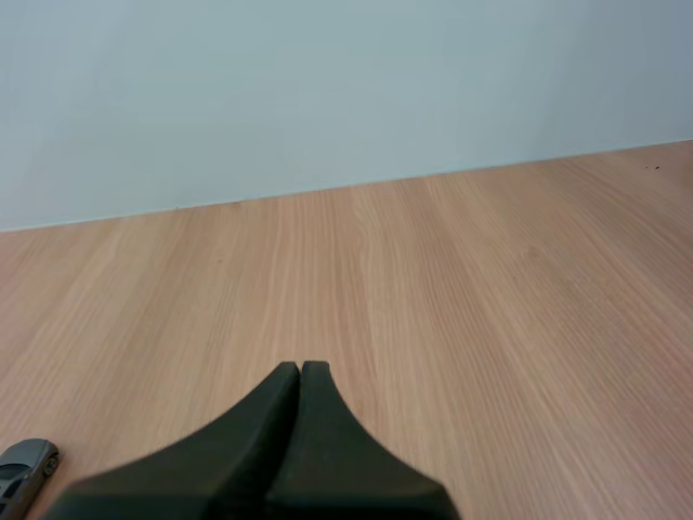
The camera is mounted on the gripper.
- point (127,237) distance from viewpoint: 17.4 in
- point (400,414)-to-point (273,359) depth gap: 1.7 in
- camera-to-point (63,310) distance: 13.9 in
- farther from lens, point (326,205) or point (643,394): point (326,205)
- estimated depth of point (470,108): 17.4 in
